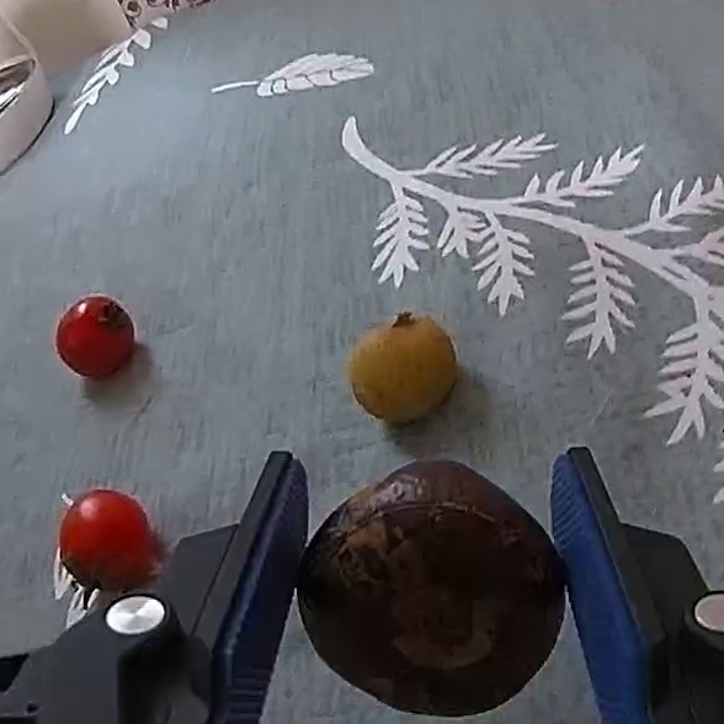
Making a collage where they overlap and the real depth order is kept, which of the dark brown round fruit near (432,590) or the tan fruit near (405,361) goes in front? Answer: The dark brown round fruit.
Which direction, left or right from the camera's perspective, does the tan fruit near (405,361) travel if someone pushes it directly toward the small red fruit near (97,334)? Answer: Left.
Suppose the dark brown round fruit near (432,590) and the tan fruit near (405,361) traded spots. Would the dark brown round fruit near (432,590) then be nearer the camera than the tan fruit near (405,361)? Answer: No.
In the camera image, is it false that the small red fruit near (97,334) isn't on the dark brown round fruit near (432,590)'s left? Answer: Yes.
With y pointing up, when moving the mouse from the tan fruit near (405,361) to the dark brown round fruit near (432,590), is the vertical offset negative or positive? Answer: Negative.
